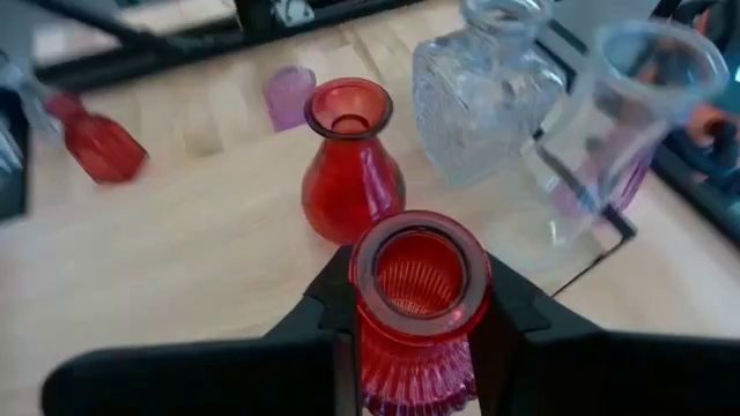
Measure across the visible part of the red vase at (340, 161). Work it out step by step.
True size ≈ 4.8 cm
Endpoints: (312, 161), (394, 161)
Apparent size = 394 - 312 = 82 px
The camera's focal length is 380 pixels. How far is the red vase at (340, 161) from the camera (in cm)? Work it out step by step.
Distance = focal length * true size / apparent size = 380 * 4.8 / 82 = 22.2 cm
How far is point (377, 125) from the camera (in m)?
0.181
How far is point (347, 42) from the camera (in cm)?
61.2
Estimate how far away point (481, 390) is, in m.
0.075
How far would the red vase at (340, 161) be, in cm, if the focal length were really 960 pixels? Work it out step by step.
Distance = focal length * true size / apparent size = 960 * 4.8 / 82 = 56.2 cm
